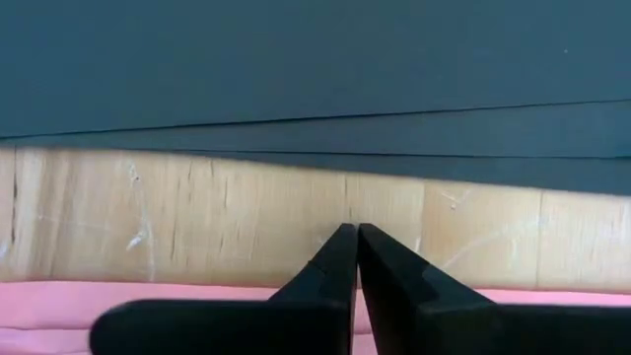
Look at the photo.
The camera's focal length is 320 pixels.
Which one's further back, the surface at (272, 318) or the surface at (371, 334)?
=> surface at (371, 334)
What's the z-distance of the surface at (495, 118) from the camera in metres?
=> 0.106
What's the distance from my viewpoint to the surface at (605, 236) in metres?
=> 0.107
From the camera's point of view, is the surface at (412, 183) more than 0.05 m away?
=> Yep.
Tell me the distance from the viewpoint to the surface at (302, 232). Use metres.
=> 0.099
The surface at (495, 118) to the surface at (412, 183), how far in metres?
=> 0.036
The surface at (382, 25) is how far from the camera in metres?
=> 0.102
